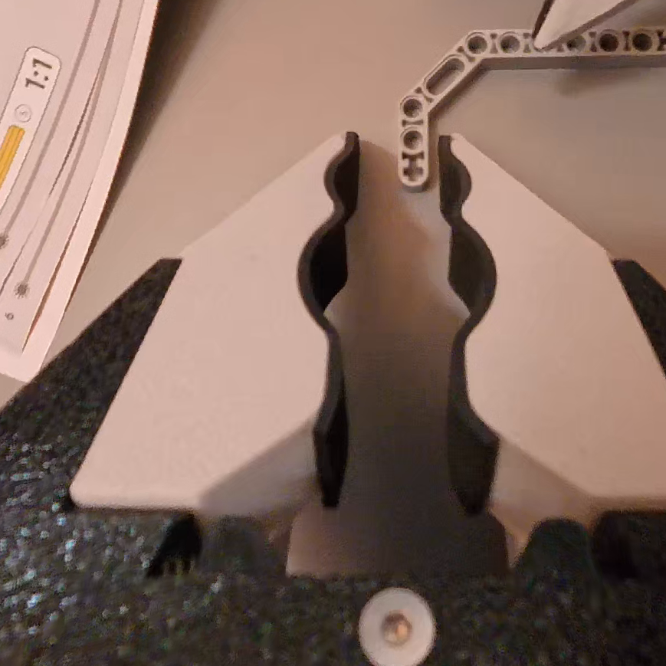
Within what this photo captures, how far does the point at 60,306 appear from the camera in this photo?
164 mm

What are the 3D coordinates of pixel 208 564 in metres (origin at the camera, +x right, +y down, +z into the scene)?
(-0.011, 0.021, 0.067)

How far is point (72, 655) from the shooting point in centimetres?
5.7

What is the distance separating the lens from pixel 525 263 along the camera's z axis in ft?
0.303

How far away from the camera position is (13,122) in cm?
15.9

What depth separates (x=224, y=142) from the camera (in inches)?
6.16

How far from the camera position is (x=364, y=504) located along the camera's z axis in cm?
15.4

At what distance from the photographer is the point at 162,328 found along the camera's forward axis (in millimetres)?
88

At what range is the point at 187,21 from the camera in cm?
15.7

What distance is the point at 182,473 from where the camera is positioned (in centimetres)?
7.2
